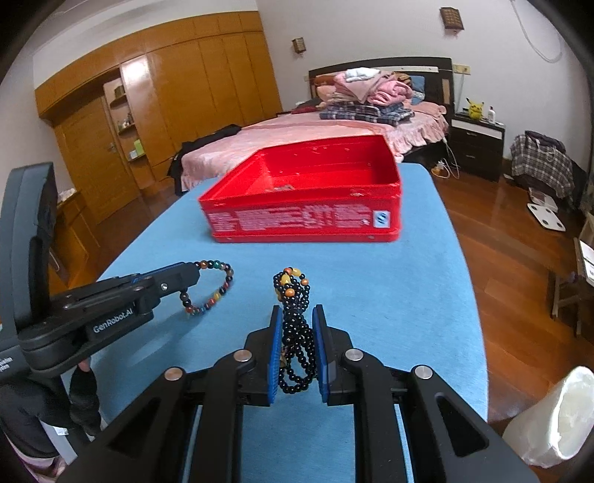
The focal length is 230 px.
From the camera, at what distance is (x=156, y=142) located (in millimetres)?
2387

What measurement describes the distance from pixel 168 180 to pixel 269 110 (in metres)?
1.961

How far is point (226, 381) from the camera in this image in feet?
0.200

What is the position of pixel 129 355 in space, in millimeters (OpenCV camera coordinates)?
(-182, 111, 180)

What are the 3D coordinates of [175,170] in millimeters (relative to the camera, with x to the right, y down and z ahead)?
(-1071, -728, 1703)

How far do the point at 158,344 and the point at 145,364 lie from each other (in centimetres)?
2.6

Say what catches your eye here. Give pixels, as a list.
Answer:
- looped black bead strand (295,327)
- multicoloured bracelet (212,284)

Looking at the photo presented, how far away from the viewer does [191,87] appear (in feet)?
7.527

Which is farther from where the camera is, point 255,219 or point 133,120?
point 133,120

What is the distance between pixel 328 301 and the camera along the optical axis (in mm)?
196

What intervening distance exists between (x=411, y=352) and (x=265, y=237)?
0.205 m

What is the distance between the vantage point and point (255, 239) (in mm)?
284

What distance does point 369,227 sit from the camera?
231 mm

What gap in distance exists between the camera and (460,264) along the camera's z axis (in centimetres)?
18.9

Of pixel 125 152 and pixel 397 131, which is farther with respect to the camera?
pixel 125 152

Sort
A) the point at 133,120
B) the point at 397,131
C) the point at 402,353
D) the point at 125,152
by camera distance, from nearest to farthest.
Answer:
1. the point at 402,353
2. the point at 397,131
3. the point at 133,120
4. the point at 125,152

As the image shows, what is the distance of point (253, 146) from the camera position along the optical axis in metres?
1.009

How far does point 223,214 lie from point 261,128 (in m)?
1.667
